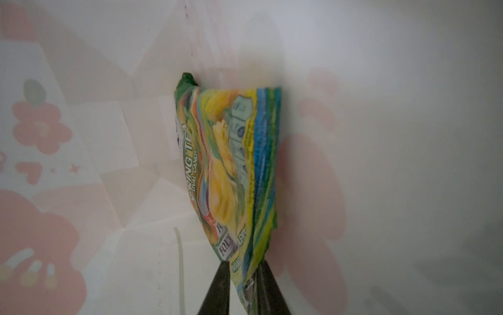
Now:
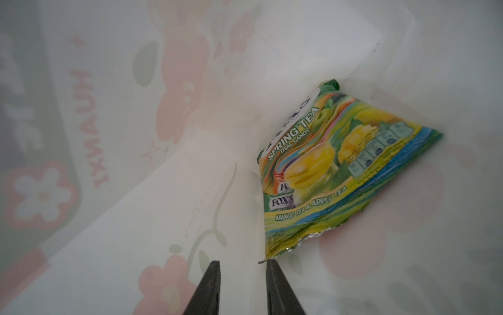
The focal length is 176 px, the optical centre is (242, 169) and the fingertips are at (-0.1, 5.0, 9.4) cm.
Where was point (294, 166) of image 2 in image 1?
[211, 198]
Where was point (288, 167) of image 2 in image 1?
[208, 203]
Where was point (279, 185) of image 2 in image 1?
[215, 227]
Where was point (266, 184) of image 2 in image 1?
[207, 232]
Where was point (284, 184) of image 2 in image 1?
[218, 224]
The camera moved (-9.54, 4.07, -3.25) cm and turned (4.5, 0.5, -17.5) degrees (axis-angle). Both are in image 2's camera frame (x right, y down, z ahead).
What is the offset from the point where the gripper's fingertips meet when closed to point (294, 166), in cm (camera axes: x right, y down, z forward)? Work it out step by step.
Match in image 1: (211, 198)
Lens distortion: small
Corrected for the turn = (211, 198) rotated by (-4.5, -0.5, 17.5) degrees = (199, 201)
Parallax in x = 199 - 294 = -95 px
Pixels from centre = 199 - 242 = -43 px
Depth = (focal length · move right - pixels from centre · move ahead) / parallax = (176 · (-9.54) - (-43) · (-3.25)) / (-95) = (-1679.04 - 139.75) / (-95) = -1818.79 / (-95) = 19.1 cm
Right of the camera = (x - centre x) · depth / focal length = (294 - 242) · 19.1 / 176 = 5.6 cm
Down from the camera = (y - centre y) · depth / focal length = (166 - 169) · 19.1 / 176 = -0.3 cm
From the fingertips = (right, down, depth) - fingertips = (5.6, -0.3, 19.1) - (-0.1, 5.0, 9.4) = (5.7, -5.3, 9.7) cm
Between the fingers? no
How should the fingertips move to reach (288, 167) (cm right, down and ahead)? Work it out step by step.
Match in image 1: (208, 203)
Lens distortion: small
Corrected for the turn = (208, 203) rotated by (-4.5, -0.5, 17.5) degrees = (195, 205)
Parallax in x = 195 - 288 = -93 px
Pixels from centre = 195 - 242 = -47 px
Depth = (focal length · move right - pixels from centre · move ahead) / parallax = (176 · (-9.54) - (-47) · (-3.25)) / (-93) = (-1679.04 - 152.75) / (-93) = -1831.79 / (-93) = 19.7 cm
Right of the camera = (x - centre x) · depth / focal length = (288 - 242) · 19.7 / 176 = 5.1 cm
Down from the camera = (y - centre y) · depth / focal length = (167 - 169) · 19.7 / 176 = -0.2 cm
From the fingertips = (right, down, depth) - fingertips = (5.1, -0.2, 19.7) - (-0.1, 5.0, 9.4) = (5.2, -5.2, 10.3) cm
Between the fingers? no
